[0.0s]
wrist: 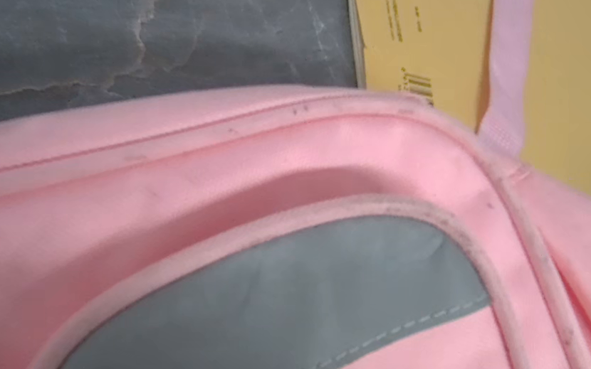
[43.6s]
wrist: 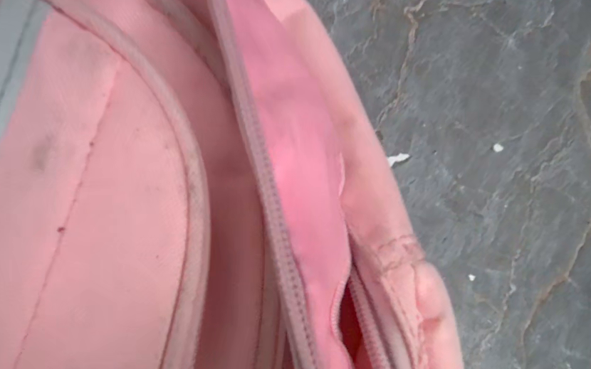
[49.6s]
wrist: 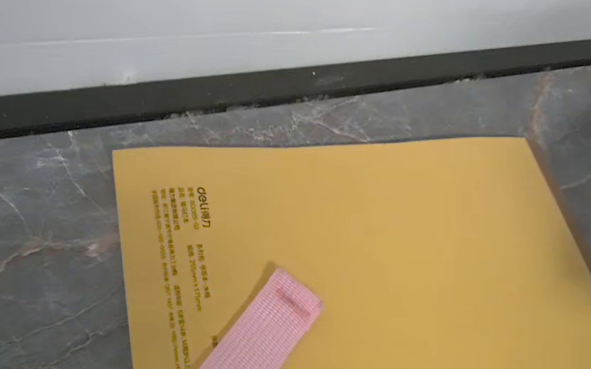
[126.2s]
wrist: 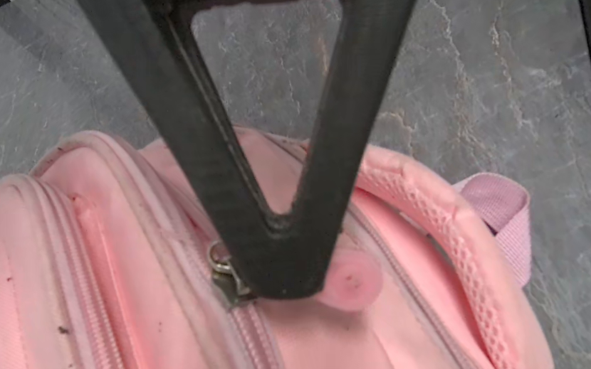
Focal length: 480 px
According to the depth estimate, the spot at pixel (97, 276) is 130 millimetres from the camera.
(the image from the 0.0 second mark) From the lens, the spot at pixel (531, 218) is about 161 millimetres away.
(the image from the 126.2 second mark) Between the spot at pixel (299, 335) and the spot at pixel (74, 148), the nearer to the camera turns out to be the spot at pixel (299, 335).
